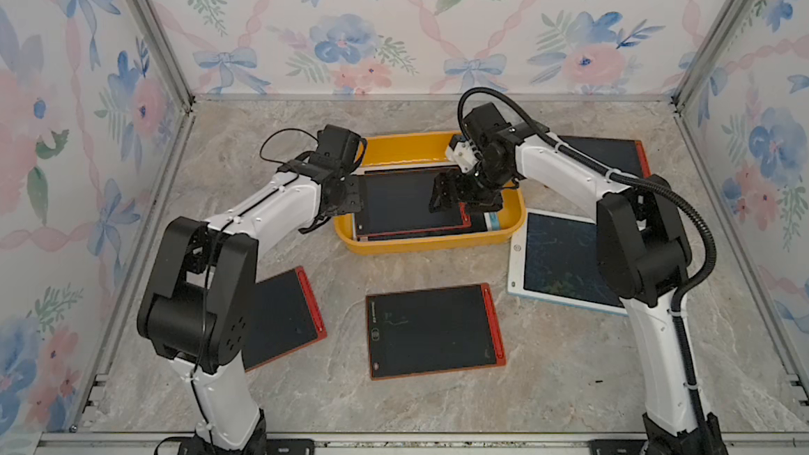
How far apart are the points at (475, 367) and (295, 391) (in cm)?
29.3
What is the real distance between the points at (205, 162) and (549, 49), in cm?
79.4
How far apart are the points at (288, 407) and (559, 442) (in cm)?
42.0
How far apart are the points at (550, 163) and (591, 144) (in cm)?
50.0
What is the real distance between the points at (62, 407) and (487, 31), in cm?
103.3
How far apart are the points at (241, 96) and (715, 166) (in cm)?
108.9
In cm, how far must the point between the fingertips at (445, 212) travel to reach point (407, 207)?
8.1
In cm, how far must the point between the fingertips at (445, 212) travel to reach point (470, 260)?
10.0
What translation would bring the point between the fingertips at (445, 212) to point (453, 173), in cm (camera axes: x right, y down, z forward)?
0.7, -7.9, -7.7
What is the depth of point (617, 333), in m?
0.886
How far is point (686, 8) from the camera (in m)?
1.080
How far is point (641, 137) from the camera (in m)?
1.161
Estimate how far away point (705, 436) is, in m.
0.647
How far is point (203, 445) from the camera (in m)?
0.645
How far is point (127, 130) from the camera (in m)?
1.034
